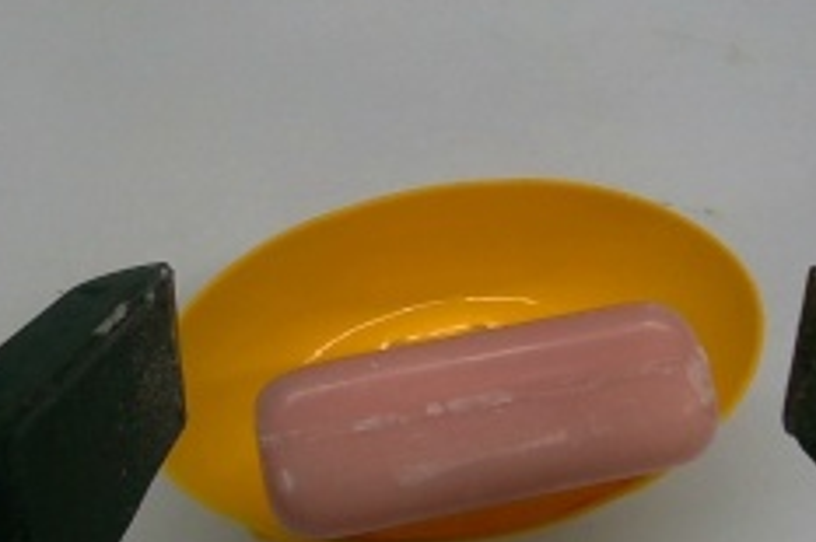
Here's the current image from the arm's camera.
toward the yellow dish at (x=443, y=260), the camera-relative depth direction for the pink soap bar: farther
Vertical direction of the pink soap bar from the yellow dish at (x=443, y=260) in the frame: down
